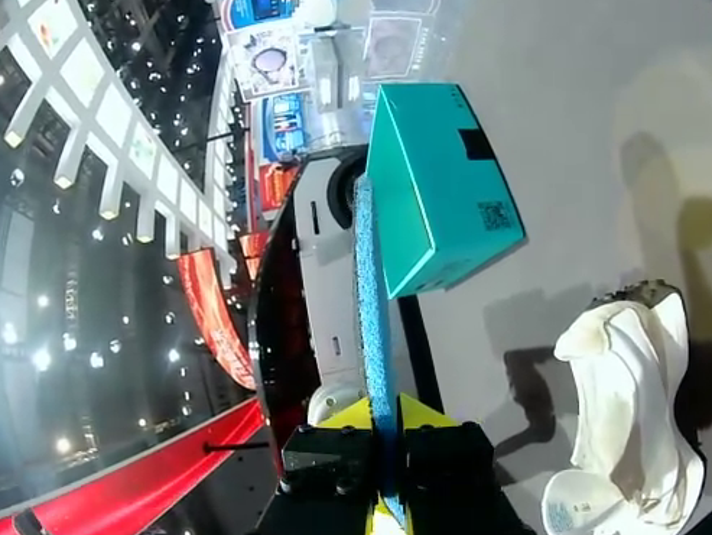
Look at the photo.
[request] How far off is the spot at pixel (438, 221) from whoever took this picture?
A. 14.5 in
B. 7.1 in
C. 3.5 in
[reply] A.
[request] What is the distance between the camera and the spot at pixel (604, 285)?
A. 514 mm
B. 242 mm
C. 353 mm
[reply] B.
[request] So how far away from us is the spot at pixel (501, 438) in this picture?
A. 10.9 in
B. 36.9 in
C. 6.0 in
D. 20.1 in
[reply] D.
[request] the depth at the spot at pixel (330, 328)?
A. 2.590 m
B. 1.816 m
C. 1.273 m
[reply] A.
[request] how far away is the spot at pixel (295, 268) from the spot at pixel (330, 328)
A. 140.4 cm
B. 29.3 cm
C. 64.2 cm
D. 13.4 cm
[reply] C.
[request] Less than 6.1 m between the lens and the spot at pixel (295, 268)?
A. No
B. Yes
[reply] B.
